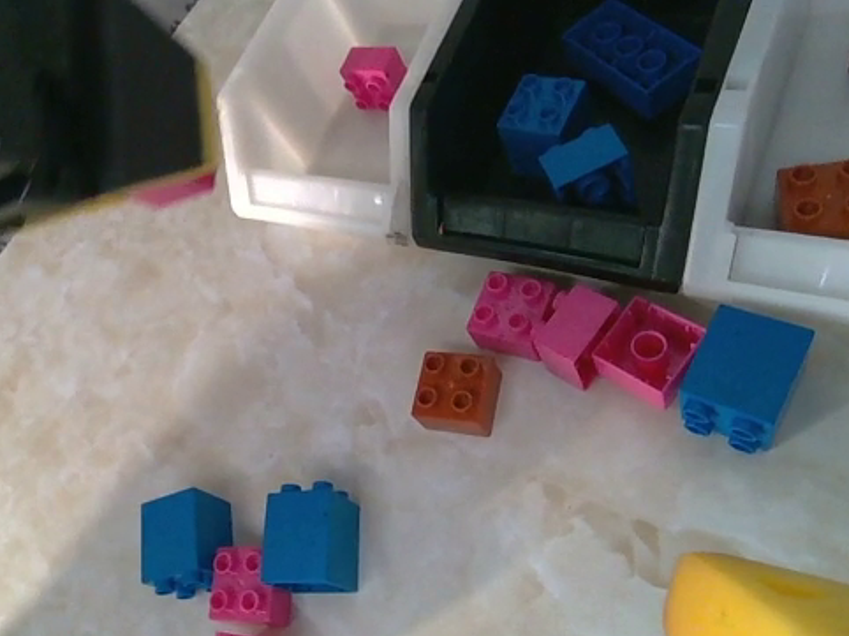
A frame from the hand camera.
- Which gripper side, left or right, should face away from the orange lego at pixel column 460, row 391 for a sideways push, as the camera sees it?
- Left.
- Putting the blue lego at pixel column 742, row 376 into the spot the orange lego at pixel column 460, row 391 currently occupies means moving it which way in the image, right or left?
- Left.
- Which way does the blue lego at pixel column 742, row 376 travel if it's shoved inward, toward the photo's middle, right or left?
- Left.
